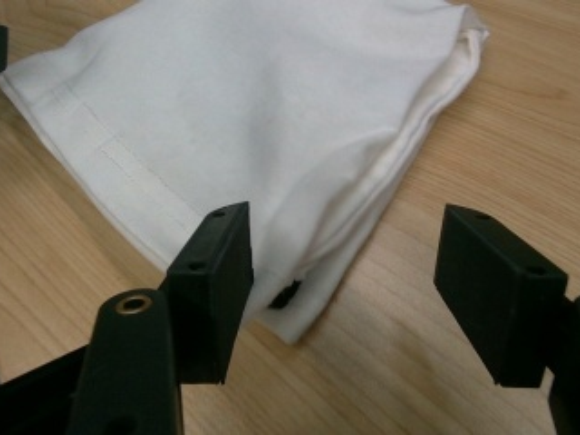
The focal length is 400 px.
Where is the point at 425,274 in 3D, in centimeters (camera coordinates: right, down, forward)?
(4.6, 1.9, 13.2)

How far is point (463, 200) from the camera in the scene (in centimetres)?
14.8

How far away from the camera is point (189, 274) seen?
0.068 meters

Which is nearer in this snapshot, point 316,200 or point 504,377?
point 504,377

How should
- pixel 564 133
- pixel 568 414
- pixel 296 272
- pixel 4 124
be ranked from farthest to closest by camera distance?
pixel 4 124
pixel 564 133
pixel 296 272
pixel 568 414

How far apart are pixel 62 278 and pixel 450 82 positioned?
6.71 inches

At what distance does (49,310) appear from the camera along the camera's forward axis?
139 mm

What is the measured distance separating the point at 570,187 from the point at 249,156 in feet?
0.401

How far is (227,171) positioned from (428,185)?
7.8cm

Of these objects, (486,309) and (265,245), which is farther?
(265,245)

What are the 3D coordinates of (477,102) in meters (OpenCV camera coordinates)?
(0.085, -0.052, 0.175)

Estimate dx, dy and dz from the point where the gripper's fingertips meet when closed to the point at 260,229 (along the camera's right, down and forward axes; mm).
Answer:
(-22, -3, 5)

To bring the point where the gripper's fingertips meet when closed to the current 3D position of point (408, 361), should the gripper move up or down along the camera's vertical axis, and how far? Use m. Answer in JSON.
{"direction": "down", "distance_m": 0.037}

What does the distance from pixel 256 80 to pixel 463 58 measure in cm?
9.1

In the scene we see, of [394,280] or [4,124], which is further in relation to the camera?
[4,124]

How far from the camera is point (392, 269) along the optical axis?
13.4 centimetres

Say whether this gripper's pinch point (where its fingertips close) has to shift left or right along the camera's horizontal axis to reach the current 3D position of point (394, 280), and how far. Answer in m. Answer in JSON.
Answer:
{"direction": "right", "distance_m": 0.022}

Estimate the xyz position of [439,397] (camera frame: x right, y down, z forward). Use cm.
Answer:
(4.3, 5.2, 11.2)

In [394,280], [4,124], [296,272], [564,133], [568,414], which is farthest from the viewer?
[4,124]

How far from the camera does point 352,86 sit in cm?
15.6

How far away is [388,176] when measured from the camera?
14.3 centimetres

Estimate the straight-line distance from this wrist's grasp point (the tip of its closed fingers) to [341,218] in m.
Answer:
0.018

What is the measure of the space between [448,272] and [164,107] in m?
0.115

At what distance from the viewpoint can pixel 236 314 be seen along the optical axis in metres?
0.082

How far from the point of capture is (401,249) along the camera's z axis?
0.138 meters

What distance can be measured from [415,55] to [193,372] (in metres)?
0.147

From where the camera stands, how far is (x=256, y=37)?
16.5 cm
